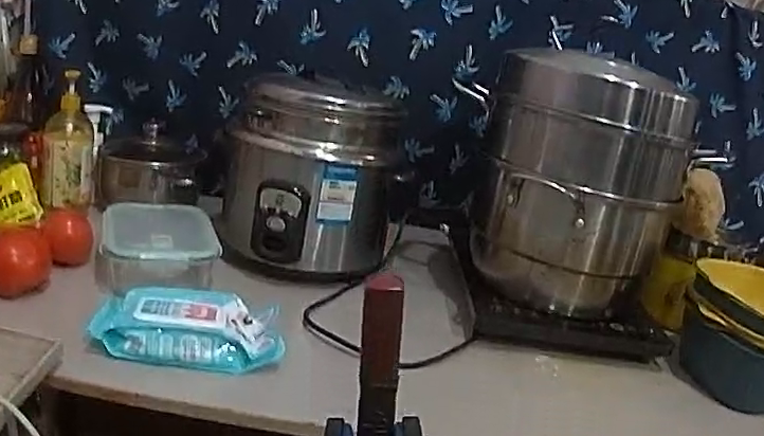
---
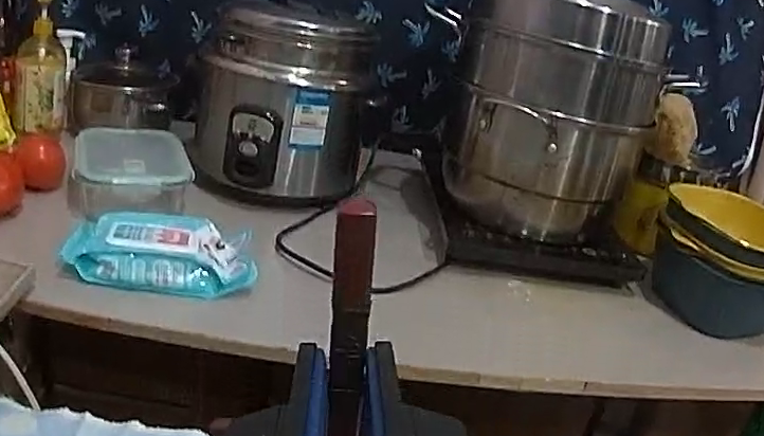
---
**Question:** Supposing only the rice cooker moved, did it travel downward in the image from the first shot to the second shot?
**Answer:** No.

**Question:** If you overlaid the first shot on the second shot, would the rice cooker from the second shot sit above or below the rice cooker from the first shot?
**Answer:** Above.

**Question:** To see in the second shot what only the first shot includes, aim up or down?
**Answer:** Up.

